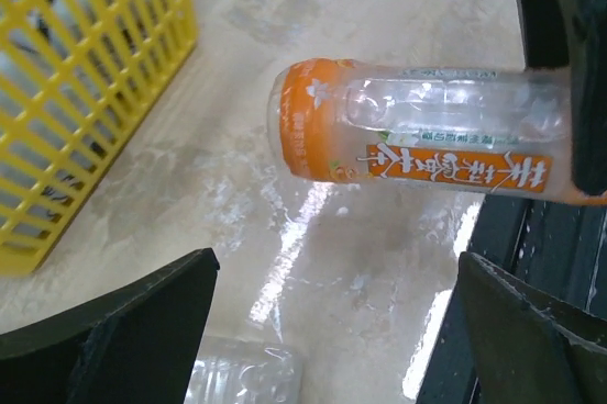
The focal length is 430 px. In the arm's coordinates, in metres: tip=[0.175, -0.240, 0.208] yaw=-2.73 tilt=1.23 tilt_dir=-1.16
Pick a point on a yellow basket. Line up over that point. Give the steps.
Yellow basket: pixel (99, 19)
Where the gripper would land: (339, 318)
Offset right in the picture ≈ -0.154 m
Offset up in the picture ≈ 0.168 m
Picture right, in the arm's axes = (cos(yaw), sin(yaw)) = (cos(-2.73), sin(-2.73)) = (-0.916, -0.400)
Picture up, in the arm's axes = (-sin(yaw), cos(yaw)) = (0.400, -0.916)
Move = offset right × picture right + offset up × picture up = -0.154 × (-0.916, -0.400) + 0.168 × (0.400, -0.916) = (0.208, -0.092) m
Goal = tip + move = (0.175, -0.240) + (0.208, -0.092) = (0.383, -0.332) m
Distance to move = √(0.208² + (-0.092)²) = 0.227 m
Lined up to begin with (within 0.02 m)? 0.227 ≥ 0.02, so no
